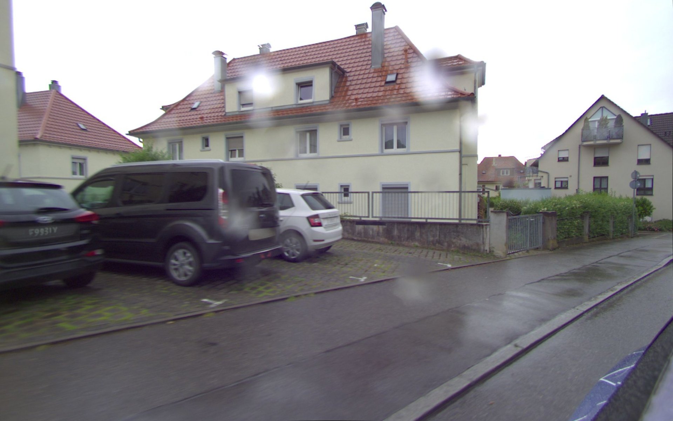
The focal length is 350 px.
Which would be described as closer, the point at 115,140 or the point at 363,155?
the point at 363,155

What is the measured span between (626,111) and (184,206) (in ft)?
136

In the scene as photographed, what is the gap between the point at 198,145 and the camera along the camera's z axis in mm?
19242

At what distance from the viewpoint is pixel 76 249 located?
427 cm

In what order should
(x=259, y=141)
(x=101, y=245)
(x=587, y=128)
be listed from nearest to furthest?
(x=101, y=245) → (x=259, y=141) → (x=587, y=128)

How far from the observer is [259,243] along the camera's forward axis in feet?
17.9

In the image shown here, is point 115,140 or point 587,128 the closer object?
point 115,140

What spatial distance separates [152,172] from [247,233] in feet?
5.76

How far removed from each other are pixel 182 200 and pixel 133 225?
34.6 inches

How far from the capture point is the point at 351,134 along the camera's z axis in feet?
51.4

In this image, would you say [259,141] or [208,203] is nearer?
[208,203]

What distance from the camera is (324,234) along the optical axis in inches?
281

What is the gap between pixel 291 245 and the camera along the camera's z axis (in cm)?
716

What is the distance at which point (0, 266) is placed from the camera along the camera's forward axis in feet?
11.6

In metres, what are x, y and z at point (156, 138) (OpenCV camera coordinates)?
(-10.33, -3.87, 20.50)

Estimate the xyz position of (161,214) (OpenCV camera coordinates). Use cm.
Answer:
(-256, 12, 522)

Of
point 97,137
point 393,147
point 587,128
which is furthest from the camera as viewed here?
point 587,128

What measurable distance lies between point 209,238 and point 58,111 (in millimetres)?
29604

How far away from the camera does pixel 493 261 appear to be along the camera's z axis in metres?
8.54

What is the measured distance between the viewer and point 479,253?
9464 mm

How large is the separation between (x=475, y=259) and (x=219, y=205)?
20.7ft

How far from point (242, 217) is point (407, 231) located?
641 centimetres

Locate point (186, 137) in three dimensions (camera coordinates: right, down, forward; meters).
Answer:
(-8.17, -3.75, 19.56)
